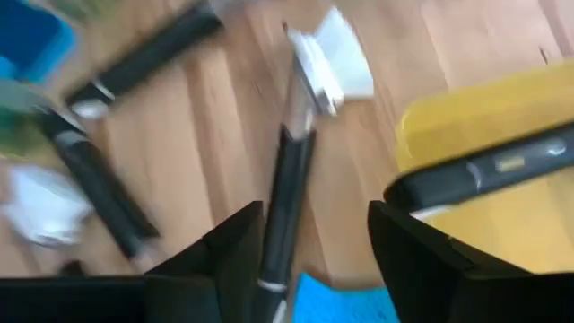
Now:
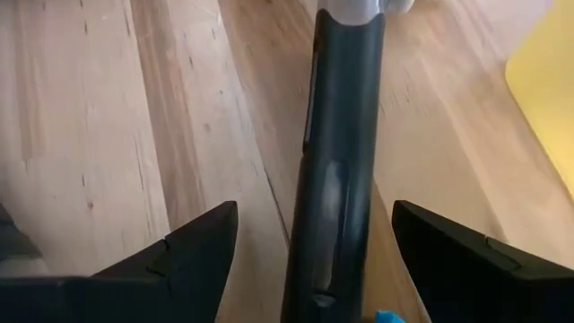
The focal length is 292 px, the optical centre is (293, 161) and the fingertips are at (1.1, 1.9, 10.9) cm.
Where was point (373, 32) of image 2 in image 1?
[305, 145]
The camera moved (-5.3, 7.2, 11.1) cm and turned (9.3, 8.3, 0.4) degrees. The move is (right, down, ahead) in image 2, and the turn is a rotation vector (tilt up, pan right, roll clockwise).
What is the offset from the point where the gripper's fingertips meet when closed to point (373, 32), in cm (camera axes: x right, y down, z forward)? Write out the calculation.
Match in image 1: (305, 145)
Lens distortion: small
Without the rotation = (305, 145) rotated by (-9.3, -8.3, -0.4) degrees = (263, 193)
Disparity in y = 193 - 32 = 161 px
Pixels from centre = 193 - 161 = 32 px
Depth = (focal length * move down - pixels from centre * move ahead) / disparity = (292 * 7.2 - 32 * 11.1) / 161 = (2102.4 - 355.2) / 161 = 1747.2 / 161 = 10.9 cm
Right of the camera = (x - centre x) * depth / focal length = (373 - 293) * 10.9 / 292 = 3.0 cm
Down from the camera = (y - centre y) * depth / focal length = (32 - 161) * 10.9 / 292 = -4.8 cm
Offset = (right, down, depth) - fingertips = (3.0, -4.8, 10.9) - (1.1, 1.9, 10.9) = (1.9, -6.7, 0.0) cm
Between the fingers? no
